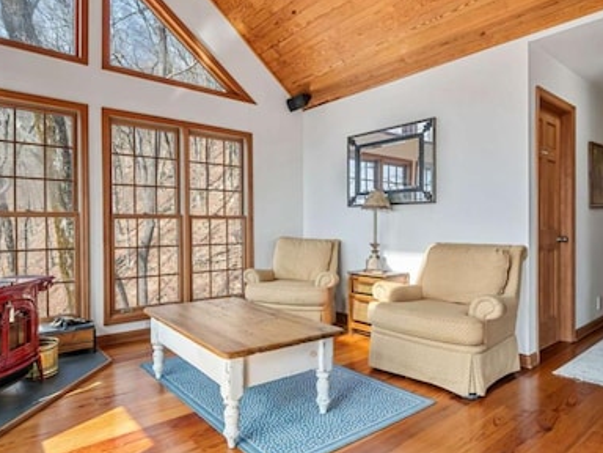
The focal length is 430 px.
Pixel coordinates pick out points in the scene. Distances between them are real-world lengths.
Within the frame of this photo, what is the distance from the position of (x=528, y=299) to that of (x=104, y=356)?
335 centimetres

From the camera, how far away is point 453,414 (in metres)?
2.51

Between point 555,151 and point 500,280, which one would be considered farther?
point 555,151

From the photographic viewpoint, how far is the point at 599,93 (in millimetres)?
4427

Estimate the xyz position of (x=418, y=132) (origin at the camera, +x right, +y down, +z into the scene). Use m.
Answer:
(1.08, -0.87, 4.05)

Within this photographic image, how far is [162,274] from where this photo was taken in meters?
4.26

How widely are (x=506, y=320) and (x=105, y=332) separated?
10.8 feet

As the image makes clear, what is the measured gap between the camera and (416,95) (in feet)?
13.5

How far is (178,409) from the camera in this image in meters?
2.50

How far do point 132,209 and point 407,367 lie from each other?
283 cm

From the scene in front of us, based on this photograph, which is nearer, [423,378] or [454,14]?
[423,378]

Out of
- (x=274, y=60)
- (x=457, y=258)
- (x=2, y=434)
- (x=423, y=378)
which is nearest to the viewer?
(x=2, y=434)

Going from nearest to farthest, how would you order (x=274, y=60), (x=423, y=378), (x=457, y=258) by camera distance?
1. (x=423, y=378)
2. (x=457, y=258)
3. (x=274, y=60)

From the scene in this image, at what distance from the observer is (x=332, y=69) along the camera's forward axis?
458cm

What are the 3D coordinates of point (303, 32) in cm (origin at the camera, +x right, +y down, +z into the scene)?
(1, -195, 430)

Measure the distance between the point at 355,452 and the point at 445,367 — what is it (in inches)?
39.9

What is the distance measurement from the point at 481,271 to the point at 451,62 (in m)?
1.85

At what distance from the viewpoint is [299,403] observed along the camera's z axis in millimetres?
2577

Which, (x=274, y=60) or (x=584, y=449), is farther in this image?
(x=274, y=60)

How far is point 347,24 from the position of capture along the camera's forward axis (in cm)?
398

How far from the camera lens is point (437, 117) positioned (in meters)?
3.93

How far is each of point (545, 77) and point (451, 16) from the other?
91 cm

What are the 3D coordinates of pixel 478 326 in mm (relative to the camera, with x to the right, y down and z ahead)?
(1089, 617, 2714)
